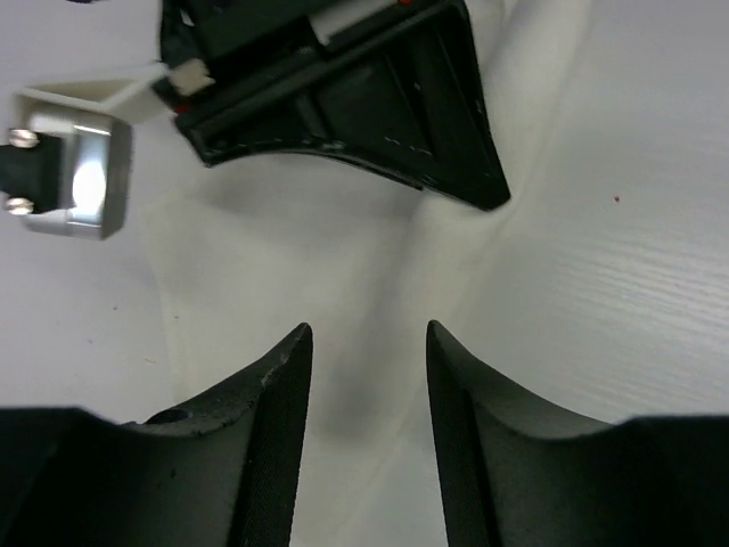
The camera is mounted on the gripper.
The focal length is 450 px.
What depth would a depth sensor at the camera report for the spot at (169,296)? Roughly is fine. ~27 cm.
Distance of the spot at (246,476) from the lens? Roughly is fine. ~7 cm.
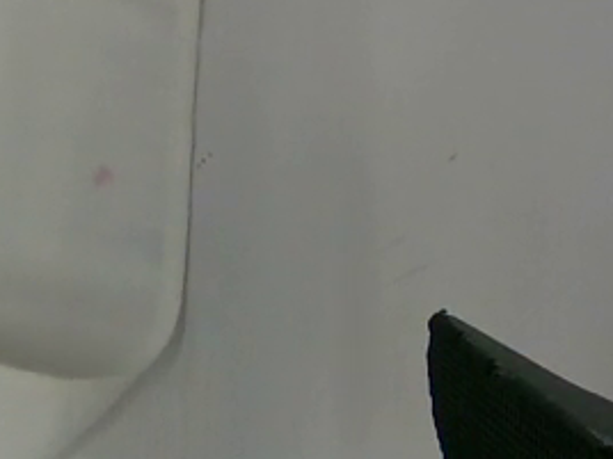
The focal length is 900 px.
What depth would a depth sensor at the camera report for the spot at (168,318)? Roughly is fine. ~36 cm.
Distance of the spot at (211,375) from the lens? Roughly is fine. ~36 cm.
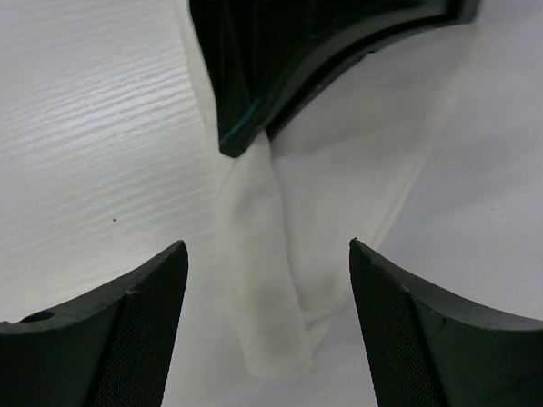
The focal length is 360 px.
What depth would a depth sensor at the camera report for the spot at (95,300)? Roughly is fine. ~9 cm.
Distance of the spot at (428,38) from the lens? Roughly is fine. ~23 cm.
